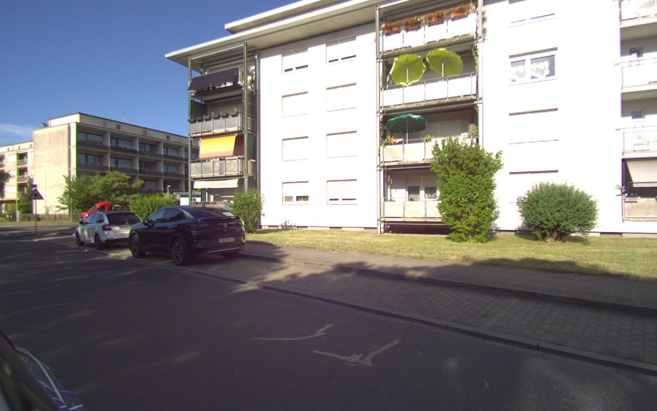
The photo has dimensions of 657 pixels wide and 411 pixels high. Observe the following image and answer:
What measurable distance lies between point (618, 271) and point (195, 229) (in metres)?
9.16

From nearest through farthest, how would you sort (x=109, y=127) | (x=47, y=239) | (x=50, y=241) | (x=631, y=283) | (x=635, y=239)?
(x=631, y=283) → (x=635, y=239) → (x=50, y=241) → (x=47, y=239) → (x=109, y=127)

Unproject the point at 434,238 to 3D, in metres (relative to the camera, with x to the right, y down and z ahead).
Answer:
(4.60, 1.40, 15.22)

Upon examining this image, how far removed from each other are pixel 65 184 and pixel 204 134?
24888 millimetres

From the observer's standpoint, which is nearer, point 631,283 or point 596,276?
point 631,283

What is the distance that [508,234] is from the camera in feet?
55.1

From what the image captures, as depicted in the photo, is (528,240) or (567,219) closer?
(567,219)

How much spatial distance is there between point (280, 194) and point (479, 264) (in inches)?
635

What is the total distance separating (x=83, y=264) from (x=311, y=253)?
6.54 m

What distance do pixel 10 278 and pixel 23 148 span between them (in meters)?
75.9

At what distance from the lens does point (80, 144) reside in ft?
144

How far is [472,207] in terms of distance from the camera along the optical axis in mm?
12945

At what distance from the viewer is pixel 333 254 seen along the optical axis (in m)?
9.91

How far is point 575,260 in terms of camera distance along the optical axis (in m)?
7.66

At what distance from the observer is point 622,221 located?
1499 centimetres

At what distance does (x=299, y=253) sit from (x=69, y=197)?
3948 centimetres

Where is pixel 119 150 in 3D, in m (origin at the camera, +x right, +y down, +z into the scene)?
(-29.33, -7.49, 48.47)

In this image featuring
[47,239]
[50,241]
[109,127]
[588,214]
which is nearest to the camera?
[588,214]

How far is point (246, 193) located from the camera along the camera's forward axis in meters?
21.9

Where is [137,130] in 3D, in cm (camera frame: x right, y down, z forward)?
(-2898, -1100, 5234)

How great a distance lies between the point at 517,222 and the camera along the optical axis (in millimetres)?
16690

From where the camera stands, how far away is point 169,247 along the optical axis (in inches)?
375
